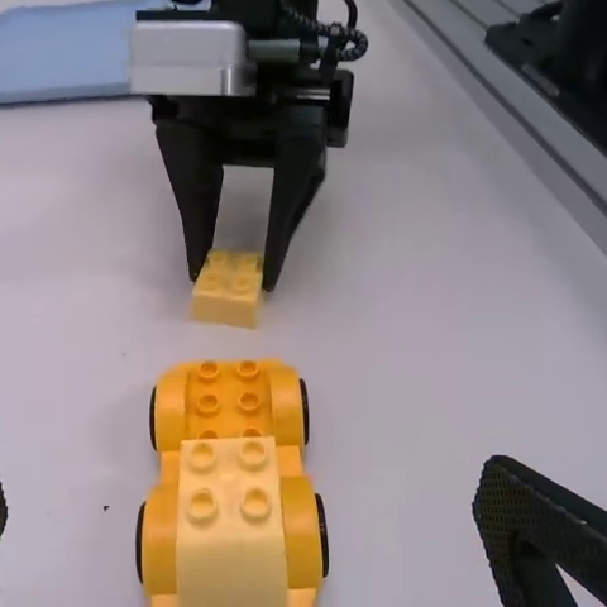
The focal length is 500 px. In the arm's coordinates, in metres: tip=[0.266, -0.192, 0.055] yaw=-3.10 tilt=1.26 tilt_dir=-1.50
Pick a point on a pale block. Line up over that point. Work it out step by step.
Pale block: pixel (230, 524)
Where the gripper would land: (262, 590)
Error right in the picture ≈ -0.008 m
Error up in the picture ≈ 0.016 m
Picture right, in the arm's axes = (cos(yaw), sin(yaw)) = (cos(-3.10), sin(-3.10)) = (-0.999, -0.042)
Picture up, in the arm's axes = (-sin(yaw), cos(yaw)) = (0.042, -0.999)
Move = error right × picture right + error up × picture up = -0.008 × (-0.999, -0.042) + 0.016 × (0.042, -0.999) = (0.009, -0.016) m
New position = tip + move = (0.266, -0.192) + (0.009, -0.016) = (0.275, -0.208) m
Distance to move = √(0.009² + (-0.016)²) = 0.018 m
Lined up before moving (within 0.02 m)? 0.018 < 0.02, so yes
